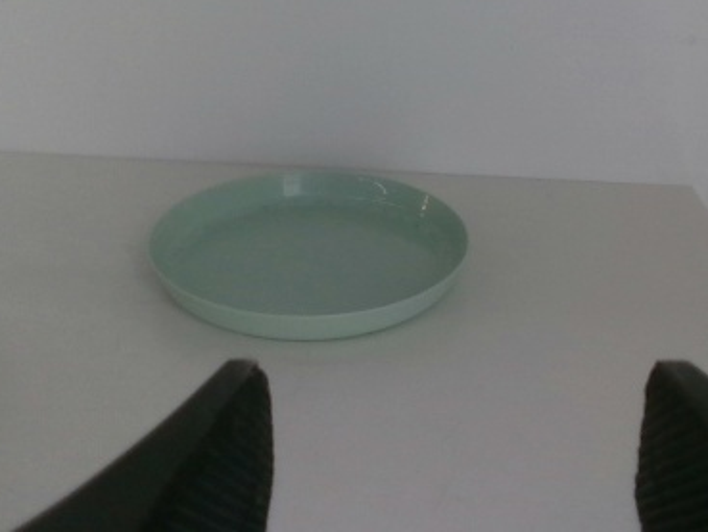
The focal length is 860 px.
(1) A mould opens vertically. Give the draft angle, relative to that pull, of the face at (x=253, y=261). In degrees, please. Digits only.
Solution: 90
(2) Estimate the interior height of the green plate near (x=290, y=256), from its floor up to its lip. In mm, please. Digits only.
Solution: 19
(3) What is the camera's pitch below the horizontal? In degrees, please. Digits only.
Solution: 28
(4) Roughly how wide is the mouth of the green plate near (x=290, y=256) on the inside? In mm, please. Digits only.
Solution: 180
